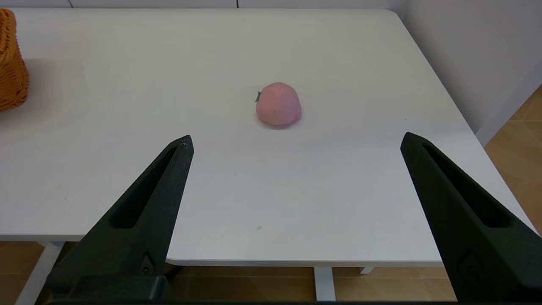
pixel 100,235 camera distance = 7.2 cm.
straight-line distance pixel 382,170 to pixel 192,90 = 33.2 cm.
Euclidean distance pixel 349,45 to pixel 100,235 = 58.6 cm.
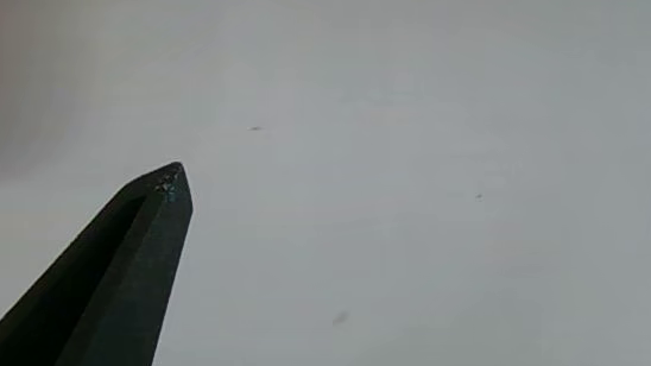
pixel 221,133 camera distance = 34.0 cm.
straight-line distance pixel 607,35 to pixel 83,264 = 28.8 cm.
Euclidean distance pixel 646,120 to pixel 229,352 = 20.6 cm.
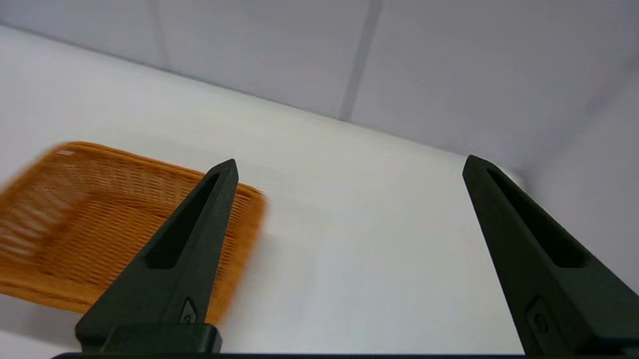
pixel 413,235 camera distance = 54.1 cm.
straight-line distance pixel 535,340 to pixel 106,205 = 54.9 cm.
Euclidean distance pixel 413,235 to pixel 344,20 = 38.6 cm.
